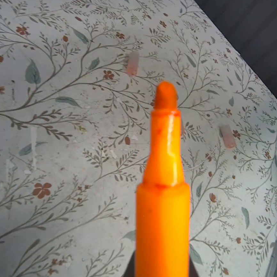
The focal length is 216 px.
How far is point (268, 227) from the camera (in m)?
0.312
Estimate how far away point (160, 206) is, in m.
0.054
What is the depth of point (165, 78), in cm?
35.3
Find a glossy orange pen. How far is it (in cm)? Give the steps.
Position in the image: (162, 212)
Edges: (136, 205), (190, 206)
Size in the image = √((190 − 136)² + (206 − 205)²) = 54 px
Real size ≈ 1.4 cm
Depth = focal length × real size ÷ size in the image = 216 × 1.4 ÷ 54 = 5.6 cm
